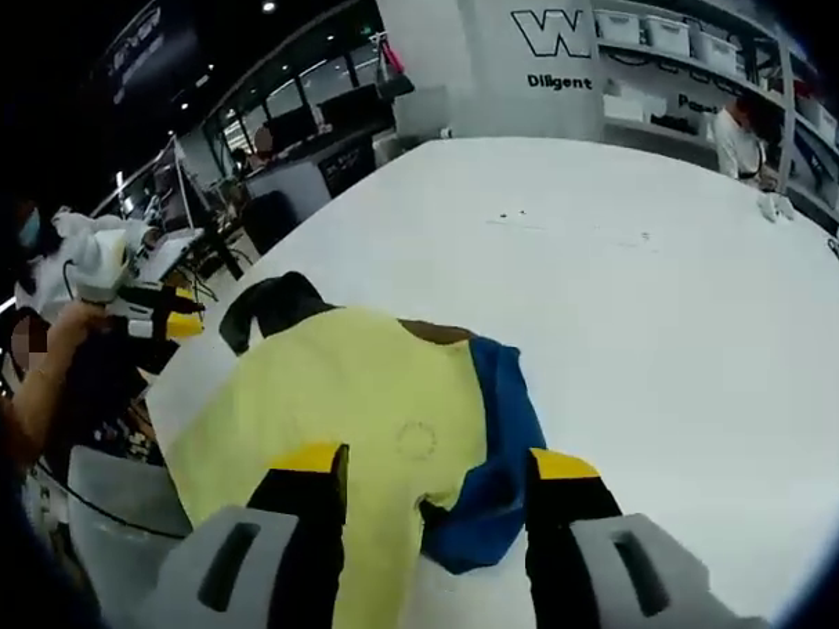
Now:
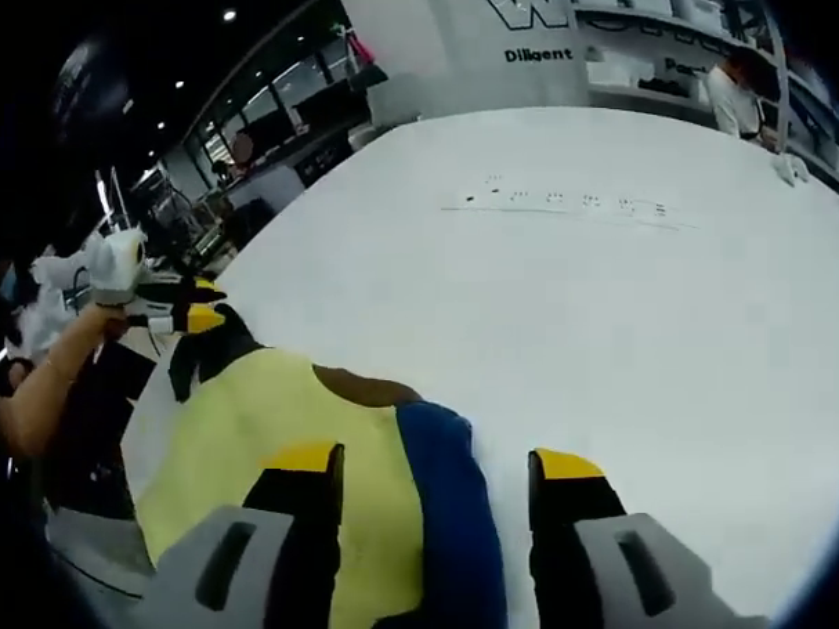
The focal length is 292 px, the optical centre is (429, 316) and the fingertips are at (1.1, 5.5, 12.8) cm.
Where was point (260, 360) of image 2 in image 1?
[336, 317]
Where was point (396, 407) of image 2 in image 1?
[468, 340]
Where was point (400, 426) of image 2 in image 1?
[472, 354]
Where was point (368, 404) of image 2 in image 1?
[444, 342]
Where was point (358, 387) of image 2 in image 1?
[437, 332]
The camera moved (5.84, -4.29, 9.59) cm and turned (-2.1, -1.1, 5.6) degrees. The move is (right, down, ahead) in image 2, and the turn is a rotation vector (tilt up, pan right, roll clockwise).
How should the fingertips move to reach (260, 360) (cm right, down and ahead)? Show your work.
In image 1: (336, 317)
Lens distortion: too large to triangulate
Estimated depth ≈ 25.2 cm
Right of the camera ≈ -16.8 cm
Down from the camera ≈ 4.3 cm
Offset = (right, down, depth) - fingertips = (-16.8, 4.3, 25.2) - (1.1, 5.5, 12.8) = (-17.9, -1.2, 12.4) cm
Would closing now pinch that exact spot? no
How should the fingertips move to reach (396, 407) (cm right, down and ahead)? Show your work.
In image 1: (468, 340)
Lens distortion: small
Corrected for the turn = (468, 340) rotated by (2.1, 1.1, -5.6) degrees = (475, 325)
Disparity in y = 325 - 407 = -82 px
Pixels from centre = 325 - 316 = 9 px
Depth = (focal length × move down - pixels from centre × move ahead) / disparity = (292 × (-4.29) - 9 × 9.59) / (-82) = (-1252.68 - 86.31) / (-82) = -1338.99 / (-82) = 16.3 cm
Right of the camera ≈ -2.0 cm
Down from the camera ≈ 5.2 cm
Offset = (right, down, depth) - fingertips = (-2.0, 5.2, 16.3) - (1.1, 5.5, 12.8) = (-3.1, -0.3, 3.5) cm
Would closing now pinch that exact spot? no
